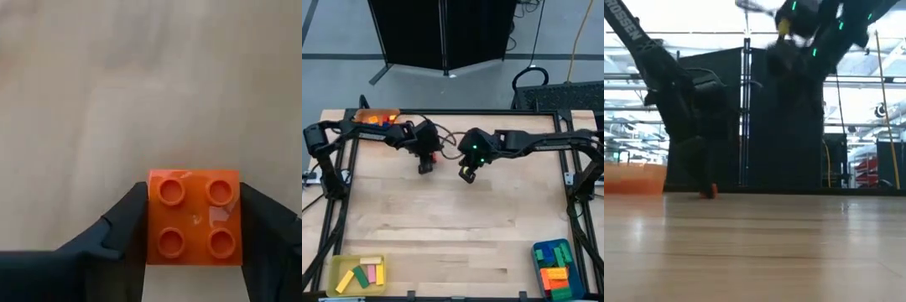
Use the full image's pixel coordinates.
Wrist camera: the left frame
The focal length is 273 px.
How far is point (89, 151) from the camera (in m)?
0.112
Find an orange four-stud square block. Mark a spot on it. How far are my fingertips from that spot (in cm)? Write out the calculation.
Where the fingertips would meet: pixel (185, 201), depth ≈ 11.0 cm
Orange four-stud square block: pixel (194, 217), depth ≈ 8.6 cm
Ahead = object depth - fingertip depth = 8.6 - 11.0 = -2.4 cm
Right of the fingertips ≈ 0.0 cm
Down from the fingertips ≈ 0.1 cm
Straight-line distance = √(ahead² + right² + down²) = √((-2.4)² + 0.0² + 0.1²) = 2.4 cm
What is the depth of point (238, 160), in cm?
11.2
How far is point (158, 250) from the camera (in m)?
0.084
